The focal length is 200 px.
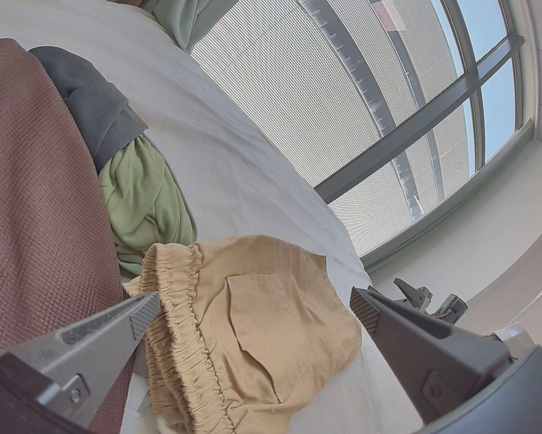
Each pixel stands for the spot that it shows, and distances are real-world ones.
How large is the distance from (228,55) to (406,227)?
6.944ft

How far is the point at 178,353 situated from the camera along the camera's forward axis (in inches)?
3.89

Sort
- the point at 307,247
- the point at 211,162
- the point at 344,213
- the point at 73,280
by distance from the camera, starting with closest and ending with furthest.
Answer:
1. the point at 73,280
2. the point at 211,162
3. the point at 307,247
4. the point at 344,213

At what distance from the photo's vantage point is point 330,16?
2.523 feet

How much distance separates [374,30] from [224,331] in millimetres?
1493

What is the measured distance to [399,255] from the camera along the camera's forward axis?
1925 mm

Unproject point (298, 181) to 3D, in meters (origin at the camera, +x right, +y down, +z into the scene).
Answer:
(0.143, -0.180, 1.047)

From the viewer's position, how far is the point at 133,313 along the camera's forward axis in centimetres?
6.7

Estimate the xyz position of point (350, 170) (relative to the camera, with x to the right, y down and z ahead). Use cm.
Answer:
(59.8, -33.5, 145.1)

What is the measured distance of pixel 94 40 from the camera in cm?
19.4

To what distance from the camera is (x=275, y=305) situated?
245 mm

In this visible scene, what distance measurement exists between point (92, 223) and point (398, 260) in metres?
2.349

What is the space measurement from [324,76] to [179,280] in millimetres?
1266

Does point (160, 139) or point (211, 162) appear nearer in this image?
point (160, 139)

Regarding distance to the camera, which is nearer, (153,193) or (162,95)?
(153,193)

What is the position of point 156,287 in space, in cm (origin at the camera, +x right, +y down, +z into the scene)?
(-6.7, 4.4, 10.9)

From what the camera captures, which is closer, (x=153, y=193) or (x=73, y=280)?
(x=73, y=280)

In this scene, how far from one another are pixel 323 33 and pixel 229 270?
4.099 feet

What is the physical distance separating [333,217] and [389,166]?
597mm

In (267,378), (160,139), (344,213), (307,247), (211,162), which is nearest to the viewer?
(267,378)

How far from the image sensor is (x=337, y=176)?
4.913ft

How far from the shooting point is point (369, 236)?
1.881 m

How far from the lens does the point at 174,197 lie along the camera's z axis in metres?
0.185
